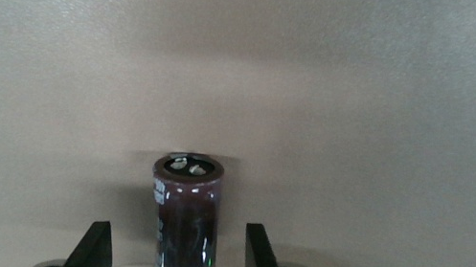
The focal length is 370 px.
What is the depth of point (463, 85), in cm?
15.6
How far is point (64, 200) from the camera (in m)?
0.176
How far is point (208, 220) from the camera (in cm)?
14.7
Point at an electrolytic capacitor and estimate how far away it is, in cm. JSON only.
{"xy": [188, 178], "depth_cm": 14.4}
